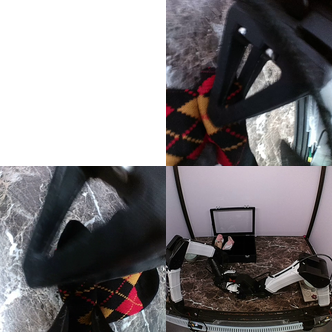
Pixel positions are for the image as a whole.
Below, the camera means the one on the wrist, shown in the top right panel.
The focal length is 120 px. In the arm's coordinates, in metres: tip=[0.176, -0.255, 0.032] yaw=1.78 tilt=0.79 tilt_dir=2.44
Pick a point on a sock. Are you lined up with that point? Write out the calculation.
Sock: pixel (168, 117)
Going straight down, the gripper lands at: (233, 137)
Error right in the image ≈ -0.059 m
Error up in the image ≈ 0.031 m
Image right, in the arm's axes = (cos(yaw), sin(yaw)) = (cos(1.78), sin(1.78)) = (-0.208, 0.978)
Image up, in the arm's axes = (-sin(yaw), cos(yaw)) = (-0.978, -0.208)
Move = error right * image right + error up * image up = -0.059 * (-0.208, 0.978) + 0.031 * (-0.978, -0.208) = (-0.018, -0.064) m
Goal = tip + move = (0.176, -0.255) + (-0.018, -0.064) = (0.158, -0.319) m
Length of the move = sqrt((-0.018)^2 + (-0.064)^2) = 0.066 m
Lined up (within 0.02 m)? 0.066 >= 0.02, so no
